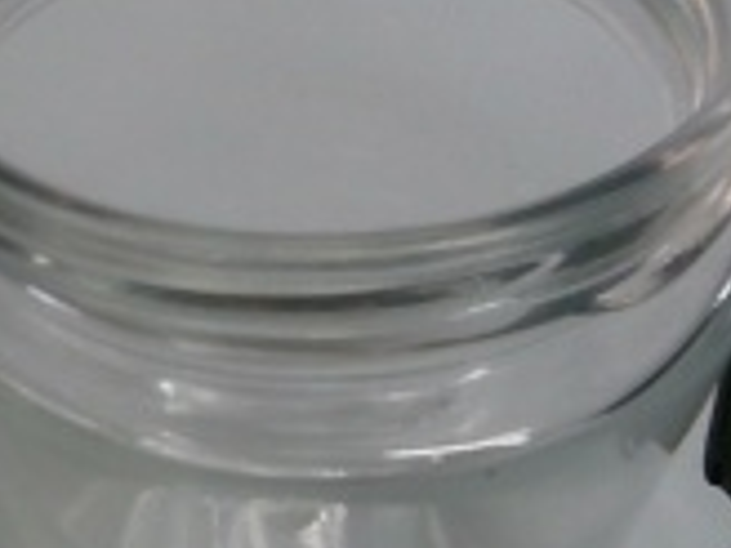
Determine whether the spot at pixel (697, 536) or the spot at pixel (300, 211) is closer to the camera.
(A) the spot at pixel (300, 211) (B) the spot at pixel (697, 536)
Answer:
(B) the spot at pixel (697, 536)
Out of the spot at pixel (274, 193) and the spot at pixel (24, 545), which is closer in?
(A) the spot at pixel (274, 193) (B) the spot at pixel (24, 545)
Answer:
(B) the spot at pixel (24, 545)
Find the depth of the spot at pixel (599, 545).
(A) 29.3 cm (B) 16.5 cm (C) 9.3 cm (D) 51.8 cm
Answer:
(B) 16.5 cm
Judging from the image, how far is the spot at pixel (24, 545) from the spot at pixel (599, 545)?
(A) 2.0 cm (B) 3.4 cm (C) 9.2 cm (D) 5.6 cm
Answer:
(C) 9.2 cm
